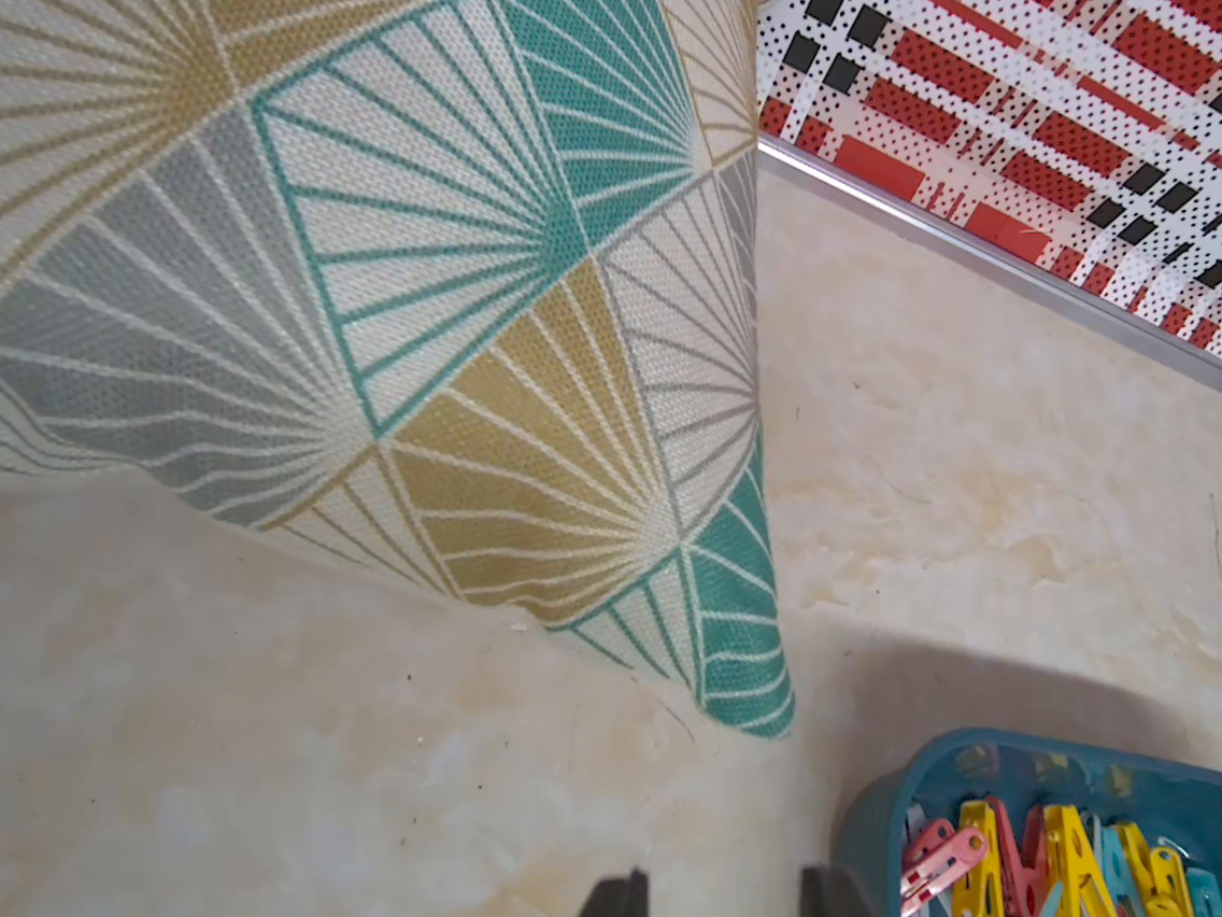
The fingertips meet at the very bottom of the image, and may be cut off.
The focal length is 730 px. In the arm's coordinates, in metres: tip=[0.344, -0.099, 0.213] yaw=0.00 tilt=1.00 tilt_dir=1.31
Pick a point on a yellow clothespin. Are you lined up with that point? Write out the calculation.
Yellow clothespin: pixel (1070, 859)
Where the gripper would land, going straight down: (508, 906)
Gap right in the picture ≈ 0.237 m
Gap up in the picture ≈ 0.017 m
Picture right, in the arm's axes = (cos(yaw), sin(yaw)) = (cos(0.00), sin(0.00)) = (1.000, 0.000)
Picture up, in the arm's axes = (-sin(yaw), cos(yaw)) = (0.000, 1.000)
Move = gap right · picture right + gap up · picture up = 0.237 · (1.000, 0.000) + 0.017 · (0.000, 1.000) = (0.237, 0.017) m
Goal = tip + move = (0.344, -0.099) + (0.237, 0.017) = (0.581, -0.082) m
Distance to move = √(0.237² + 0.017²) = 0.238 m
Lined up (within 0.02 m)? 0.238 ≥ 0.02, so no
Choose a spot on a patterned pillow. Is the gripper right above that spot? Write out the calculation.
Patterned pillow: pixel (246, 177)
Where the gripper would land, going straight down: (508, 906)
Gap right in the picture ≈ -0.096 m
Gap up in the picture ≈ 0.134 m
Picture right, in the arm's axes = (cos(yaw), sin(yaw)) = (cos(0.00), sin(0.00)) = (1.000, 0.000)
Picture up, in the arm's axes = (-sin(yaw), cos(yaw)) = (0.000, 1.000)
Move = gap right · picture right + gap up · picture up = -0.096 · (1.000, 0.000) + 0.134 · (0.000, 1.000) = (-0.096, 0.134) m
Goal = tip + move = (0.344, -0.099) + (-0.096, 0.134) = (0.248, 0.035) m
Distance to move = √((-0.096)² + 0.134²) = 0.165 m
Lined up (within 0.02 m)? 0.165 ≥ 0.02, so no
